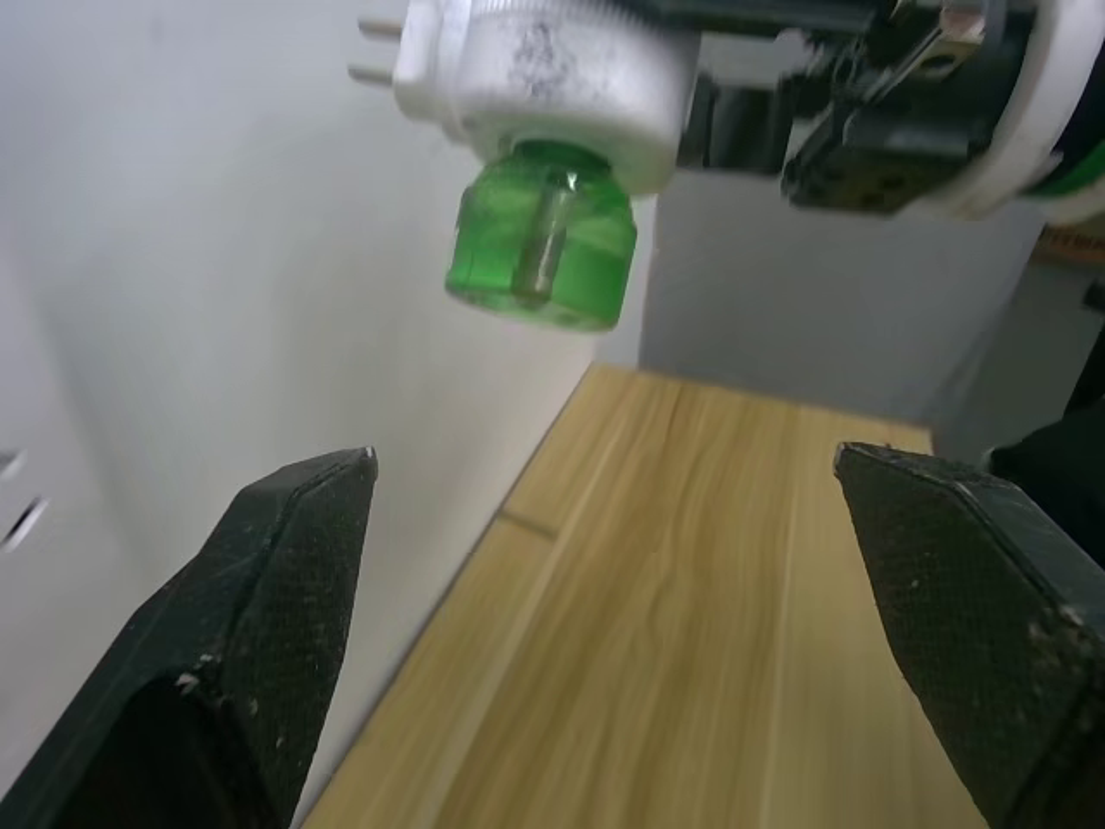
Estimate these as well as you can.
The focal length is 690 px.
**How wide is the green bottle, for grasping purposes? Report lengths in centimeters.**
3.6cm.

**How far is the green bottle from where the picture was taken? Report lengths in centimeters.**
13.0cm.

